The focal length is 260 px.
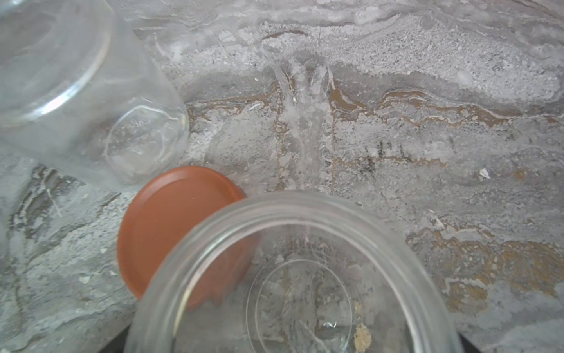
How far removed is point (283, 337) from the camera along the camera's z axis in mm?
153

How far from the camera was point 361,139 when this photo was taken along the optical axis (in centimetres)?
18.9

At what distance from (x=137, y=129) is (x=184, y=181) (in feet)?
0.132

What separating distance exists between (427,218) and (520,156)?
3.03 inches

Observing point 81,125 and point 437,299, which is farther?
point 81,125

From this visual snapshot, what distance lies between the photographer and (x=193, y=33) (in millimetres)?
244

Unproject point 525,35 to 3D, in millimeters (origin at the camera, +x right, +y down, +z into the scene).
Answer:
(193, -104, 200)

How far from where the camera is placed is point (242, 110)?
0.210 m

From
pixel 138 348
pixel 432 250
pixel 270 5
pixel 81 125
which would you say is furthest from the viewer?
pixel 270 5

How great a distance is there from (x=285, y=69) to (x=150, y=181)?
13.2 cm

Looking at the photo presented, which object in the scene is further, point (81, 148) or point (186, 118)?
point (186, 118)

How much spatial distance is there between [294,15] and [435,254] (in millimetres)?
214

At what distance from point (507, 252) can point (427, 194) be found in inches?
2.08

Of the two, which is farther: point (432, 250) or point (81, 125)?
point (432, 250)

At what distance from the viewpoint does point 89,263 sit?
0.604ft

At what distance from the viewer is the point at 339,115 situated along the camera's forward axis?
19.8cm

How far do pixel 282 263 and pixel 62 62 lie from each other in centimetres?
14.6

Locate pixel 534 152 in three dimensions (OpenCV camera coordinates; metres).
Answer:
(0.170, -0.015, 0.170)

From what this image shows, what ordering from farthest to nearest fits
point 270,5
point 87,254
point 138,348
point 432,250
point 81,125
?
point 270,5 > point 87,254 > point 432,250 > point 81,125 > point 138,348

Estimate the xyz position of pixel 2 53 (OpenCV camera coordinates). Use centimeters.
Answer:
(-12.8, -5.3, 12.4)

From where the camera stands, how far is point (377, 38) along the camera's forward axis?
0.218 metres

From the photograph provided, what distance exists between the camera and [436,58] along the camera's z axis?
0.204m

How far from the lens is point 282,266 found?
166mm
